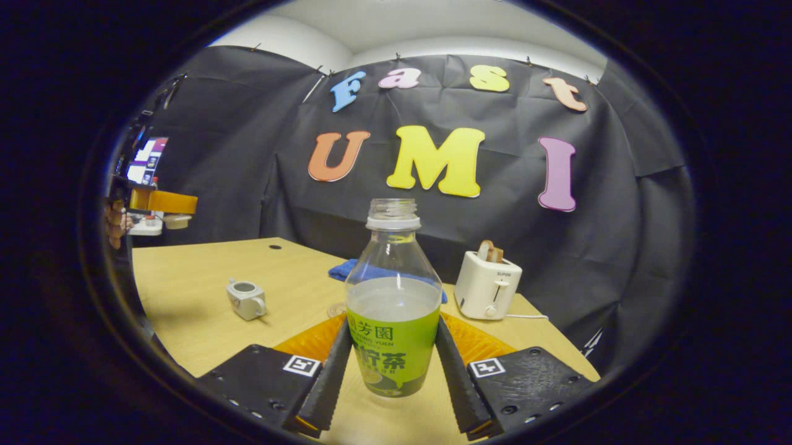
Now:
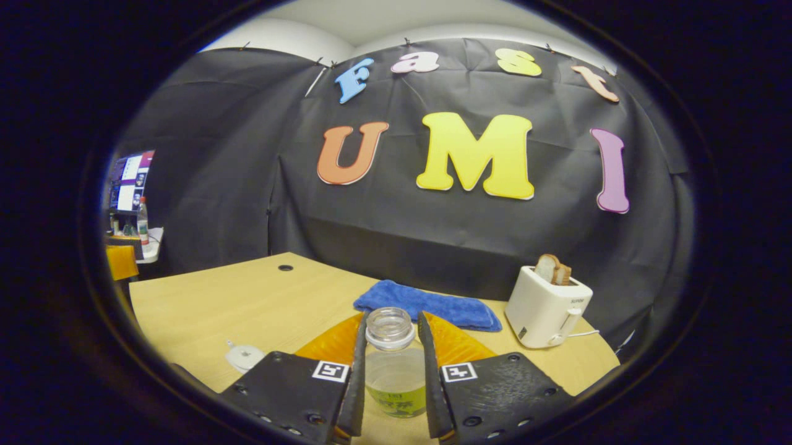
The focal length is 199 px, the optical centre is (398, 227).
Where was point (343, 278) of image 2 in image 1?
[322, 258]
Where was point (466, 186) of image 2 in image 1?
[425, 186]
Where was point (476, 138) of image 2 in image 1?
[437, 148]
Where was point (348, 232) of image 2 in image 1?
[329, 220]
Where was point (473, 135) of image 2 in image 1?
[434, 145]
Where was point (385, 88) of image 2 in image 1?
[371, 101]
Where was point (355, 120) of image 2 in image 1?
[344, 127]
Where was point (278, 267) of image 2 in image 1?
[269, 246]
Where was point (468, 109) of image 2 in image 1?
[434, 123]
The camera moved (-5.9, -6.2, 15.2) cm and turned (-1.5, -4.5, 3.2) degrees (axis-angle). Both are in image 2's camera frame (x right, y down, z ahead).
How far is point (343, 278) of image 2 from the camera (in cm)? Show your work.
Match in image 1: (322, 258)
Lens distortion: too large to triangulate
Depth by eye: about 65.4 cm
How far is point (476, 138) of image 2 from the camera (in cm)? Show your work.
Match in image 1: (437, 148)
Lens distortion: too large to triangulate
Depth by eye: about 53.2 cm
